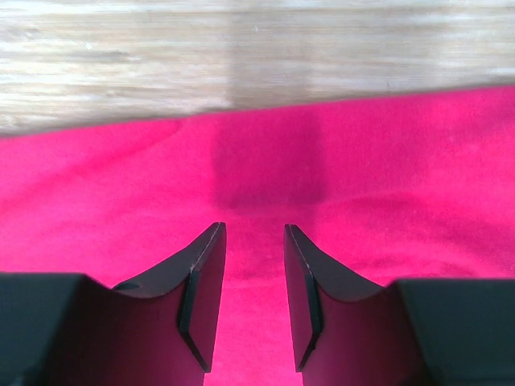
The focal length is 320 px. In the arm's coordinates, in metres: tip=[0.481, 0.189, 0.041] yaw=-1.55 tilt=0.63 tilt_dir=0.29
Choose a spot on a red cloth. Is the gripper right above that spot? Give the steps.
Red cloth: pixel (399, 184)
Going straight down, the gripper lands at: (260, 217)
Error right in the picture: about 0.065 m
Error up in the picture: about 0.023 m
Picture right, in the arm's axes = (cos(yaw), sin(yaw)) = (cos(-1.55), sin(-1.55)) = (0.021, -1.000)
Picture up, in the arm's axes = (-sin(yaw), cos(yaw)) = (1.000, 0.021)
Move = error right * picture right + error up * picture up = 0.065 * (0.021, -1.000) + 0.023 * (1.000, 0.021) = (0.024, -0.065) m
Target = tip + move = (0.481, 0.189) + (0.024, -0.065) = (0.505, 0.124) m
Length of the move = sqrt(0.024^2 + (-0.065)^2) = 0.069 m
Lined up (within 0.02 m)? 0.069 >= 0.02, so no
